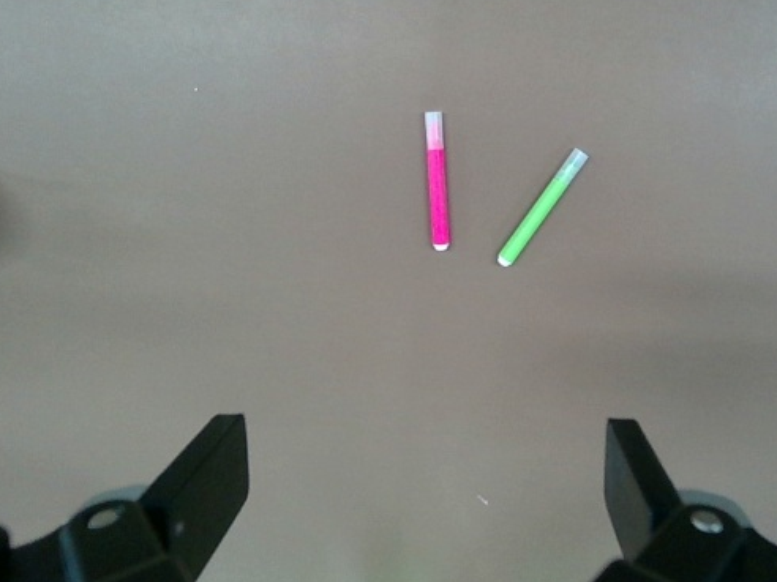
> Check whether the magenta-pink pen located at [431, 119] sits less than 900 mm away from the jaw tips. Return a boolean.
true
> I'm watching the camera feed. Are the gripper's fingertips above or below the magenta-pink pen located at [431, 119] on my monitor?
below
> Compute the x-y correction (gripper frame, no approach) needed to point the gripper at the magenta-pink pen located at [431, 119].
left by 24 mm, up by 99 mm
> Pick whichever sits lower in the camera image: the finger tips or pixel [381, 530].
pixel [381, 530]
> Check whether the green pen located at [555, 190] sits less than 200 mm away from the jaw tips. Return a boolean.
false
